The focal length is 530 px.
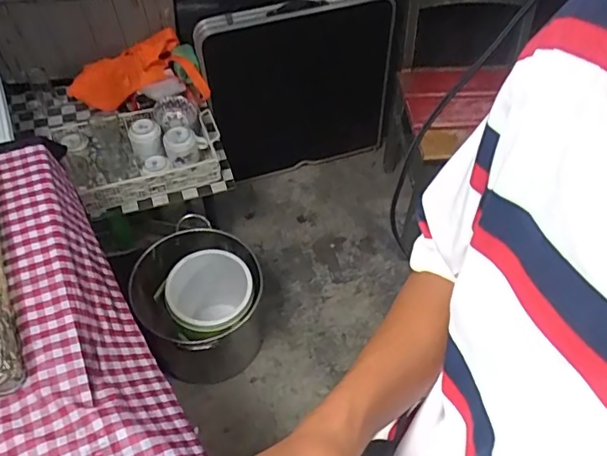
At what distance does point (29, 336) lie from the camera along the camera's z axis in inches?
29.14

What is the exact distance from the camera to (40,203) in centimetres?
87.0

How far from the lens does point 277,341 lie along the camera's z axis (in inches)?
61.29

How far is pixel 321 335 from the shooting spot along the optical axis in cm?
157.8

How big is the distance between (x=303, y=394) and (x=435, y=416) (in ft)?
3.787

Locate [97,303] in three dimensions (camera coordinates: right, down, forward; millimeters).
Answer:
(-327, 119, 832)

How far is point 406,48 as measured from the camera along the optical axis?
1.601 meters

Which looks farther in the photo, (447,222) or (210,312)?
(210,312)

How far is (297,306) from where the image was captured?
164.5cm

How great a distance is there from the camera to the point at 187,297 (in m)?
1.418

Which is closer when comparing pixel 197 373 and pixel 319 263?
pixel 197 373

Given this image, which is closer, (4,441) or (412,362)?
(412,362)

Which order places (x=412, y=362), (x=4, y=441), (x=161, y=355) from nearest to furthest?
(x=412, y=362)
(x=4, y=441)
(x=161, y=355)

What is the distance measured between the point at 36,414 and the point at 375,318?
1.103m

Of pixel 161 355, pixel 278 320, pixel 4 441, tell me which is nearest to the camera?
pixel 4 441

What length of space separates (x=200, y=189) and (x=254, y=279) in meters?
0.272

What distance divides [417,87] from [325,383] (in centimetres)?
91.3

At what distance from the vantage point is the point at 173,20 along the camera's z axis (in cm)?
150.5

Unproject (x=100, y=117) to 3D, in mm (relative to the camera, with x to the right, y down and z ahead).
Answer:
(-546, -298, 1415)

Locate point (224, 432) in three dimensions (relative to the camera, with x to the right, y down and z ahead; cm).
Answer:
(-21.2, 54.5, 140.0)

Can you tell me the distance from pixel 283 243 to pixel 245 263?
17.73 inches

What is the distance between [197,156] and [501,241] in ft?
3.756

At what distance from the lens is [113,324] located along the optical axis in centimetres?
83.5
